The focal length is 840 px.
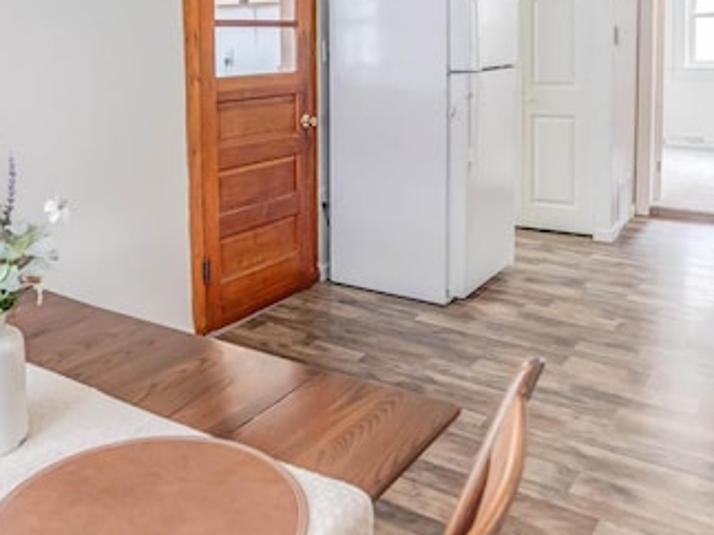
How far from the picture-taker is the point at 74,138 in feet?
10.1

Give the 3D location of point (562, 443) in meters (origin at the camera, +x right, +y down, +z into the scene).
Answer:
(0.68, 0.59, 2.93)

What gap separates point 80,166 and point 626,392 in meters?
2.27

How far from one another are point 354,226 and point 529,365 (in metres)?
3.66

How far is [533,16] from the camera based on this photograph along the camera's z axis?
5.67 metres

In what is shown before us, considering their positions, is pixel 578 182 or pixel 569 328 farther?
pixel 578 182

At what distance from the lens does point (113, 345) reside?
1681 mm

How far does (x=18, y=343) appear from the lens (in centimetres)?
122

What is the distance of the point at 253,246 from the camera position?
13.7ft

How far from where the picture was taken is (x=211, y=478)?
1143 millimetres

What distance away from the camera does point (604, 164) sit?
5.59 m

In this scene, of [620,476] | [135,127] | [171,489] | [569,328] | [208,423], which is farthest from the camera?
[569,328]

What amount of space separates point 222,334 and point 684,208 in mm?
4122

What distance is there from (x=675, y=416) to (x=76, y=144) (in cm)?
241

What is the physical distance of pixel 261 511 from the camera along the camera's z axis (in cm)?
107

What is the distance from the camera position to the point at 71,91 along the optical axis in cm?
304

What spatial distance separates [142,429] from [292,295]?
10.6 feet

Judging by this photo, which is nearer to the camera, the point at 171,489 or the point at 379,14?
the point at 171,489

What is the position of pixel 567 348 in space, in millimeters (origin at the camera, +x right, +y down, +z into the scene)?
(910, 354, 3825)

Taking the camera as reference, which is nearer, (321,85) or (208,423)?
(208,423)

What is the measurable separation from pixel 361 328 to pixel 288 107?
120 cm

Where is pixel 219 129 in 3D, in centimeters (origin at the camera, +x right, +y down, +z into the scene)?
(-64, -64, 383)

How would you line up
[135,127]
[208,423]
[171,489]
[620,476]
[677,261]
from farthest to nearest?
[677,261] → [135,127] → [620,476] → [208,423] → [171,489]
